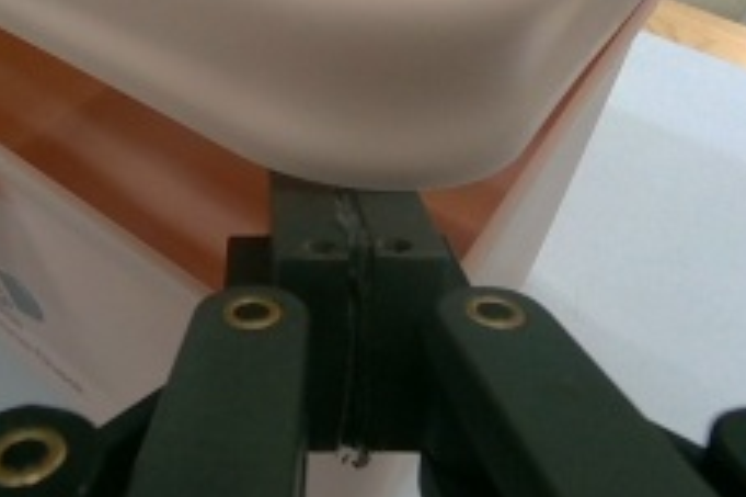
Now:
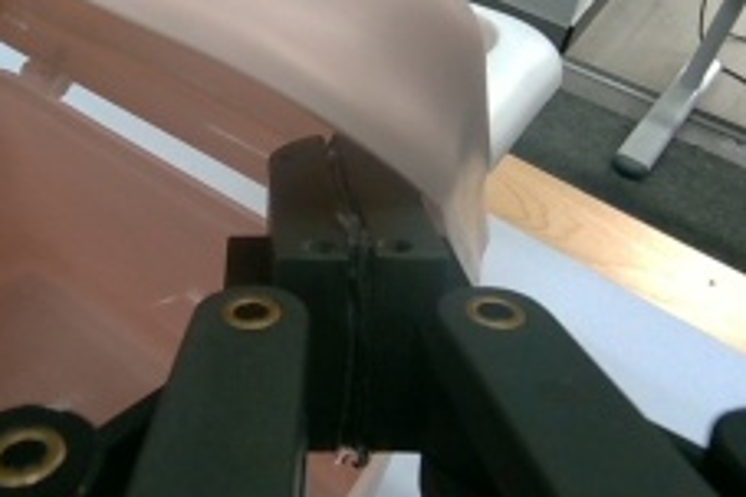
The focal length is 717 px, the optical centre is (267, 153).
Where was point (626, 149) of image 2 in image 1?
hidden
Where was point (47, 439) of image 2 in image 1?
on the gripper
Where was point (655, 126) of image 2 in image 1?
hidden
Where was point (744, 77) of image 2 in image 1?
out of view
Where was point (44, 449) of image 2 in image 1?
on the gripper
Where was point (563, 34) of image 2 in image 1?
out of view
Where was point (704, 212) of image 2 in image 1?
out of view
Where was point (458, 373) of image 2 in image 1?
on the gripper
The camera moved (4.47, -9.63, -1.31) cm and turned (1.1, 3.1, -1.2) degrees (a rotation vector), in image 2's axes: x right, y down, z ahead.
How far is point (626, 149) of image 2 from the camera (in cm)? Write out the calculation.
Same point in image 1: hidden, so can't triangulate
Depth by eye: about 138.6 cm
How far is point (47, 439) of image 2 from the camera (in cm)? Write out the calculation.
Same point in image 1: it moves with the camera, so can't triangulate
Depth by eye: about 5.8 cm
